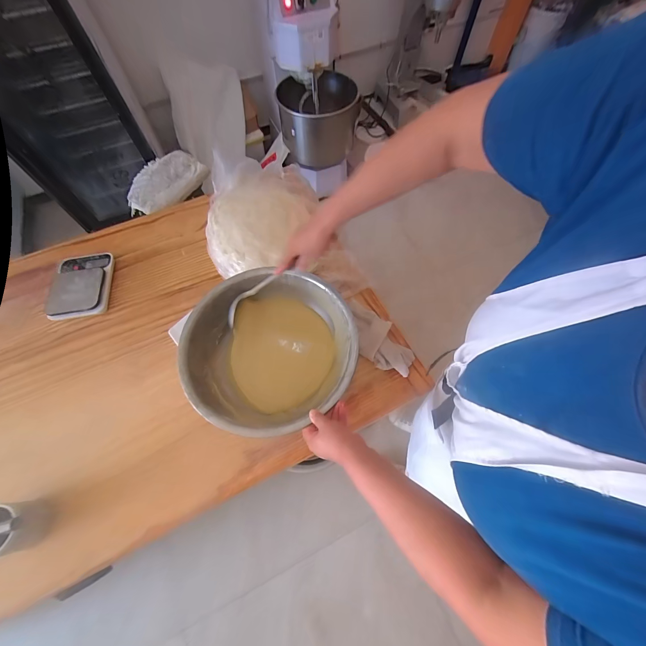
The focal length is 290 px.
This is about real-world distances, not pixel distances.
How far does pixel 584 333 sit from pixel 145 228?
3.028 ft

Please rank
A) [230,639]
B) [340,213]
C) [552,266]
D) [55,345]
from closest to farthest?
[552,266] → [340,213] → [55,345] → [230,639]

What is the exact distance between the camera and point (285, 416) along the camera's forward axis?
0.564 metres

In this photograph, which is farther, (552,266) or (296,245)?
(296,245)

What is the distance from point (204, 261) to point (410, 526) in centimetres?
70.0

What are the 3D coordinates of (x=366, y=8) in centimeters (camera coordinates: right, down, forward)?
(16.8, -121.2, 113.0)

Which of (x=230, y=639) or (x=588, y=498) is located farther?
(x=230, y=639)

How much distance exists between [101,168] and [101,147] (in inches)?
2.95

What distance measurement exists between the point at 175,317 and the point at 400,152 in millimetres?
580

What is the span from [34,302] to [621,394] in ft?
3.286

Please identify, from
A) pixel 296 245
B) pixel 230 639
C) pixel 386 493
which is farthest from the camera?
pixel 230 639

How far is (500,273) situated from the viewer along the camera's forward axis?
5.299 feet

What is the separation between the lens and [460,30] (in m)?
1.253

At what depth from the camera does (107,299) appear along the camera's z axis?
687 mm

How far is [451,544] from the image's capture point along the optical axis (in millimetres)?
285

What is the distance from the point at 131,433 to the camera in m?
0.574

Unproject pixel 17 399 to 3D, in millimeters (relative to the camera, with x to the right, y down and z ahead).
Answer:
(-626, 157, 602)

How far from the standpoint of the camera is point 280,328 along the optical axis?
0.870m

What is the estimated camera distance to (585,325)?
0.198 metres

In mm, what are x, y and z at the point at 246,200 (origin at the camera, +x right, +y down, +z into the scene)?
(-202, -324, 777)

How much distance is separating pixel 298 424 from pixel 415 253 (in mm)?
1338

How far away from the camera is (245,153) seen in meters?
1.487
